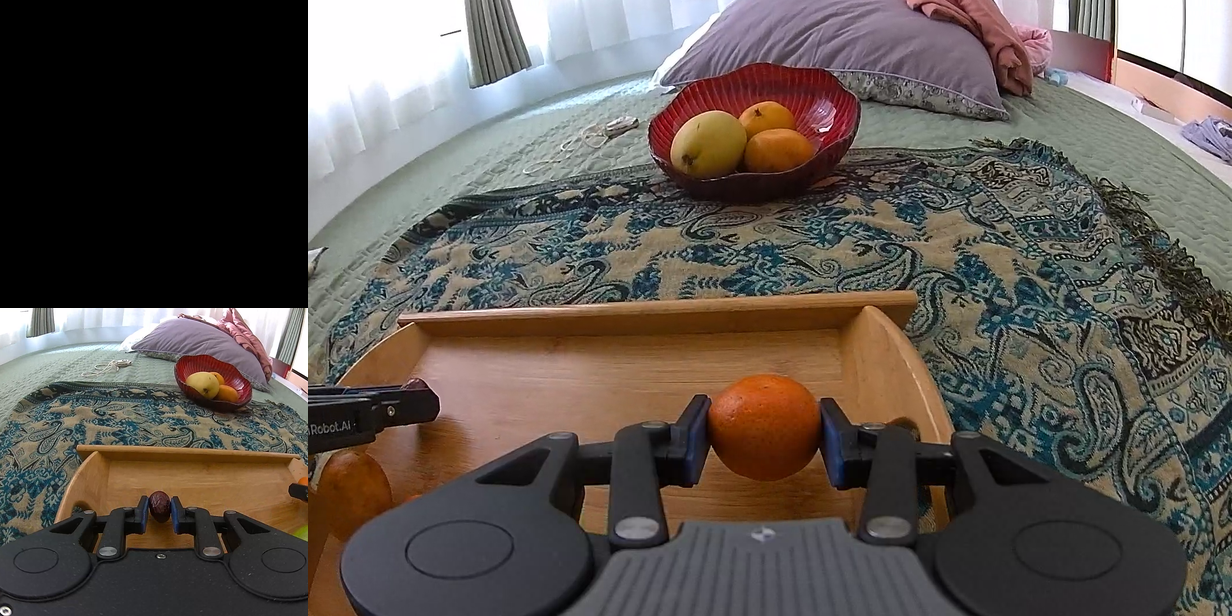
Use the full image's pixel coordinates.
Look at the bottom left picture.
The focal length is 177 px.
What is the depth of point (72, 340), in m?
1.129
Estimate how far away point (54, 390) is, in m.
0.346
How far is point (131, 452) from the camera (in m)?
0.209
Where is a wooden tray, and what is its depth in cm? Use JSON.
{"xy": [185, 452], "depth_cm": 22.0}
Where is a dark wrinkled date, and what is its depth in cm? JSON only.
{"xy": [159, 505], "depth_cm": 14.1}
